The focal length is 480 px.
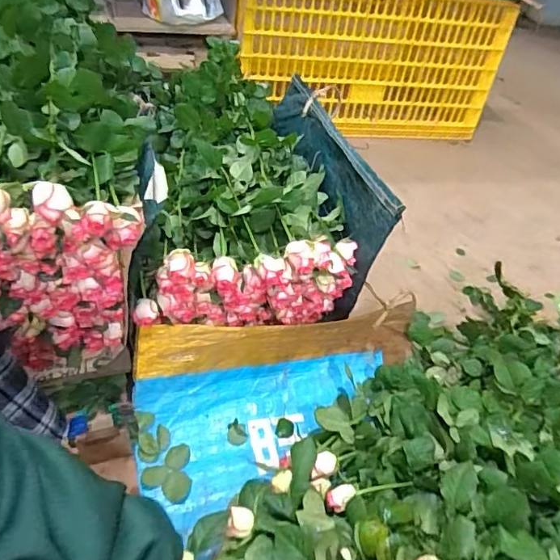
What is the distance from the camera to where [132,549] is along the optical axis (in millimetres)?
365

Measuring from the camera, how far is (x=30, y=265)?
2.111 feet

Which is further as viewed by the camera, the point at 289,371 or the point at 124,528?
the point at 289,371

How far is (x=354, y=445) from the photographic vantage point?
83.6 centimetres

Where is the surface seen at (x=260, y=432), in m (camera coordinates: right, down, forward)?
(-0.036, 0.277, 0.889)

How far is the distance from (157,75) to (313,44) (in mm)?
735

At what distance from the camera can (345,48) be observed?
170.8cm

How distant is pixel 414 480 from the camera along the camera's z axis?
786mm

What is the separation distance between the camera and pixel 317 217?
90.7 cm

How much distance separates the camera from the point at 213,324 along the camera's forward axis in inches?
32.90

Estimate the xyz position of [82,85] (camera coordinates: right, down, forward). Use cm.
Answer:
(-31.7, -31.3, 73.3)

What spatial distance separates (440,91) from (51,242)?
1824 mm

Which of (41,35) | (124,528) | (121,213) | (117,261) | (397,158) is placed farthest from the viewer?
(397,158)

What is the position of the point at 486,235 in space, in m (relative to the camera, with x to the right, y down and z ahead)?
(0.628, -0.137, 1.463)

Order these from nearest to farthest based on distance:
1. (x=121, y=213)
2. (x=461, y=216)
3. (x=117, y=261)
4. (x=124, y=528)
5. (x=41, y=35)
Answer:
(x=124, y=528) < (x=121, y=213) < (x=117, y=261) < (x=41, y=35) < (x=461, y=216)

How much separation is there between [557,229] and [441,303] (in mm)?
618

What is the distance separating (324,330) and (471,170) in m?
1.375

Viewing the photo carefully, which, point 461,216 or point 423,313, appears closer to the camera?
point 423,313

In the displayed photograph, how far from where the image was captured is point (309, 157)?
103.4 cm

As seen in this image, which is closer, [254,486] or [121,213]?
[121,213]

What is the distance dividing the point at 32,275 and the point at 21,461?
1.250ft

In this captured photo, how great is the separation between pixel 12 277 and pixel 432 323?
0.905 meters

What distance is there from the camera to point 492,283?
1.333m
